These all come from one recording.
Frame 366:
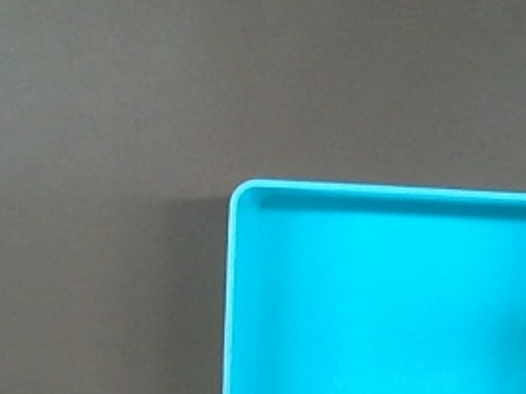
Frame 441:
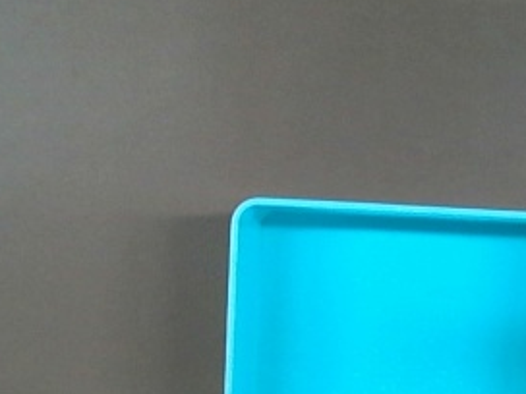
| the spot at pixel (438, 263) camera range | 504 millimeters |
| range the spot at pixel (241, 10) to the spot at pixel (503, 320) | 273 millimeters |
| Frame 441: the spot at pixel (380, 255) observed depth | 506 millimeters |
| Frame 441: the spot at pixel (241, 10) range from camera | 509 millimeters |
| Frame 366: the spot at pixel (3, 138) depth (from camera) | 516 millimeters |
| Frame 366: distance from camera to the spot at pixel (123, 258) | 515 millimeters |
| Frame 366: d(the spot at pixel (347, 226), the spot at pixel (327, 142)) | 58 millimeters |
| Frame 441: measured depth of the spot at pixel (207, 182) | 513 millimeters |
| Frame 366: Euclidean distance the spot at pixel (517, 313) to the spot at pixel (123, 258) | 273 millimeters |
